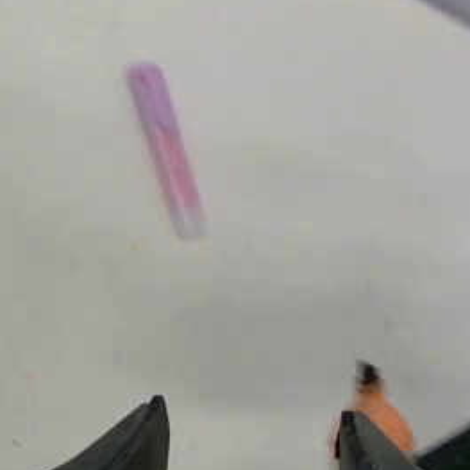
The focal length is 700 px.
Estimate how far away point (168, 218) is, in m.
0.477
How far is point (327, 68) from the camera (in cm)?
58.7
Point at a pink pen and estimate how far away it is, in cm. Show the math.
Position in the image: (147, 77)
Endpoints: (141, 62), (195, 236)
Apparent size = √((195 − 141)² + (236 − 62)²) = 182 px
Physical size ≈ 12.0 cm
Distance from the camera = focal length × physical size / apparent size = 700 × 12.0 / 182 = 46.2 cm
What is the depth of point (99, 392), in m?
0.435
